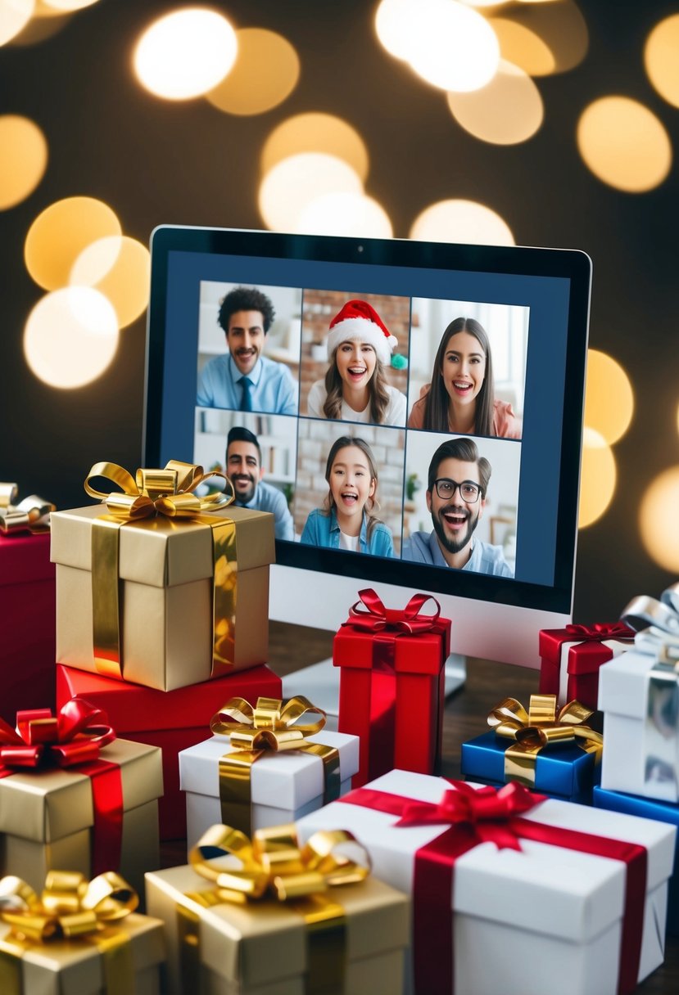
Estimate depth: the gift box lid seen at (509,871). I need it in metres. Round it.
1.7 m.
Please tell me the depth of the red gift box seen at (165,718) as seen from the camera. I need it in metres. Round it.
2.1 m.
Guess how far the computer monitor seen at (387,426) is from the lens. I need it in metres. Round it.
2.3 m.
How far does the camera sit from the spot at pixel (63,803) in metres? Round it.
1.8 m.
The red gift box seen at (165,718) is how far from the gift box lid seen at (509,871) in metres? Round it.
0.5 m.
